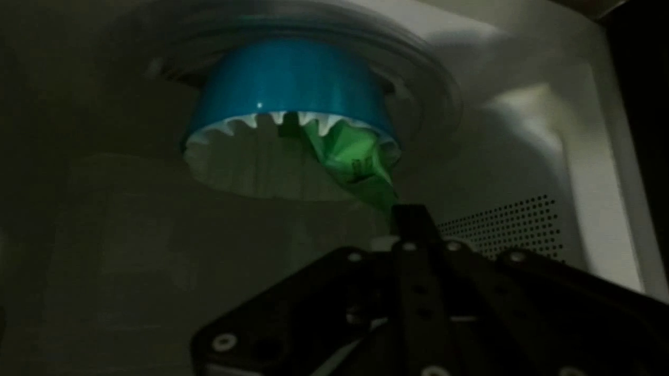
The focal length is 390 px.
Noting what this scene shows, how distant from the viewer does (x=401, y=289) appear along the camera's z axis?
3.81 inches

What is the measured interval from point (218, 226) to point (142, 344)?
11.6 cm

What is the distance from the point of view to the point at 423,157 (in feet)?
1.10

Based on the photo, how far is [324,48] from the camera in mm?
193

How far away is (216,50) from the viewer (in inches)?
8.14

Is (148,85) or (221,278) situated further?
(221,278)

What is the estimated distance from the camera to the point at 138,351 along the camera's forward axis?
1.047 feet

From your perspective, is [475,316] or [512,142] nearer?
[475,316]

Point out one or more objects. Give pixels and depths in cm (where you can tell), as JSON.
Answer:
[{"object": "blue bowl", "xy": [294, 77], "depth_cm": 17.9}, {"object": "glass turntable", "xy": [418, 67]}, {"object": "crumpled green wrapper", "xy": [352, 157], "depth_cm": 18.2}]

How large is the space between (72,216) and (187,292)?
111 millimetres

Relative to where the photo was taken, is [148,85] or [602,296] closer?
[602,296]

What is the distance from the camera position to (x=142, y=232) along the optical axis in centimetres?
34.0

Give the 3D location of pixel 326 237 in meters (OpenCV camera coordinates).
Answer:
(-0.009, 0.054, 0.421)

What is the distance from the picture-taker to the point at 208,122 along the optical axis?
6.88 inches

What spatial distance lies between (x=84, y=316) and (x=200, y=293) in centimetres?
8.8

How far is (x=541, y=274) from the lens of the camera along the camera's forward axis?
0.362 feet

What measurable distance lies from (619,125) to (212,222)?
0.33 metres

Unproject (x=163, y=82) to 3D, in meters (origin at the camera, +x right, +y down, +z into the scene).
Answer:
(-0.104, -0.064, 0.235)
